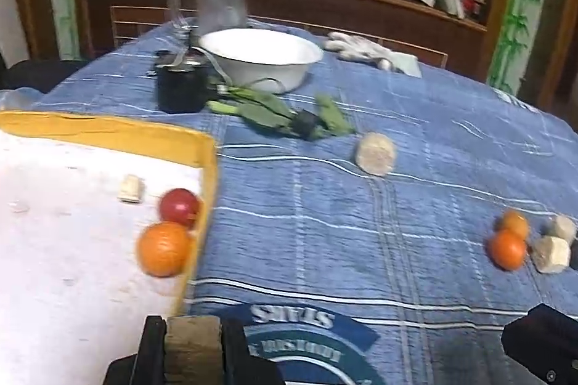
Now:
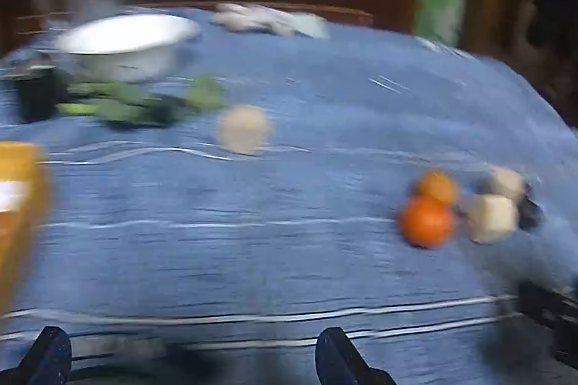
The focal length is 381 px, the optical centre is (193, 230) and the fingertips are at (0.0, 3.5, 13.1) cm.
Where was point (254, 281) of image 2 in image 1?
[393, 277]
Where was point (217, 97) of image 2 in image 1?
[347, 121]
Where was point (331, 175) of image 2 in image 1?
[437, 202]
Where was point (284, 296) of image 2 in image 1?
[415, 291]
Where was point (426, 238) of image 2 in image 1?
[507, 263]
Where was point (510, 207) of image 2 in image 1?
[565, 248]
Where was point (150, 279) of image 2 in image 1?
[313, 264]
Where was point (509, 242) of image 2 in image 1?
[562, 276]
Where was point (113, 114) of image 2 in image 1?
[262, 120]
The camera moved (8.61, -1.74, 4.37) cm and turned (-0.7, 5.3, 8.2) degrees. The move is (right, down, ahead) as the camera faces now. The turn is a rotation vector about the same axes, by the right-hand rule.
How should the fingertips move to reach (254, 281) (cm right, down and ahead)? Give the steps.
Same point in image 1: (393, 277)
Lens distortion: too large to triangulate
Depth by eye ≈ 20.8 cm
Right of the camera = (x - centre x) · depth / focal length = (254 - 193) · 20.8 / 381 = 3.3 cm
Down from the camera = (y - centre y) · depth / focal length = (281 - 230) · 20.8 / 381 = 2.8 cm
From the fingertips = (right, down, depth) - fingertips = (3.3, 2.8, 20.8) - (0.0, 3.5, 13.1) = (3.3, -0.7, 7.7) cm
Between the fingers? no
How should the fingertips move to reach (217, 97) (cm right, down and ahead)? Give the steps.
Same point in image 1: (347, 121)
Lens distortion: too large to triangulate
Depth by eye ≈ 34.4 cm
Right of the camera ≈ 2.3 cm
Down from the camera ≈ -12.6 cm
From the fingertips = (right, down, depth) - fingertips = (2.3, -12.6, 34.4) - (0.0, 3.5, 13.1) = (2.3, -16.1, 21.3) cm
Between the fingers? no
